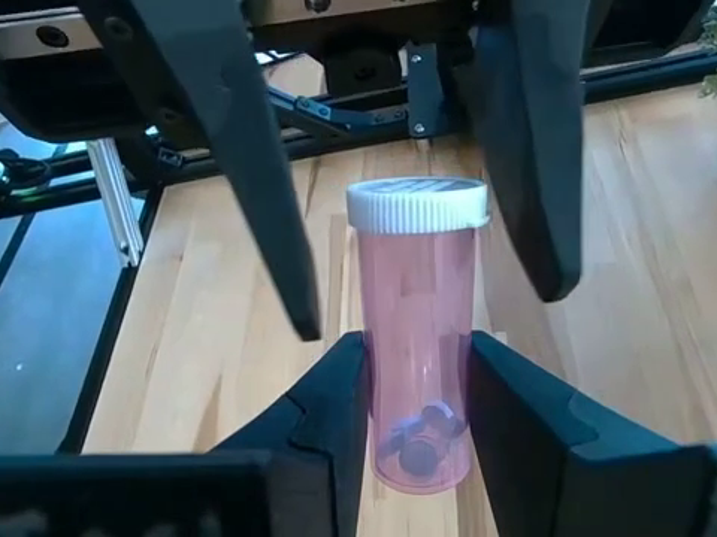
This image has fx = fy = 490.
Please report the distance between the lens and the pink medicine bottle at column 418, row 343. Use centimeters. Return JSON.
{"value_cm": 9.4}
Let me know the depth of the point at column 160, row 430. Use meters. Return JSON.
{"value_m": 0.399}
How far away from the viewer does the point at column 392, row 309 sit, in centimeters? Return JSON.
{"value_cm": 9.3}
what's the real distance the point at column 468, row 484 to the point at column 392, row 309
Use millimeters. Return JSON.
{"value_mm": 263}
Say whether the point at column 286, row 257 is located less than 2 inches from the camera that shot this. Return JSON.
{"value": false}
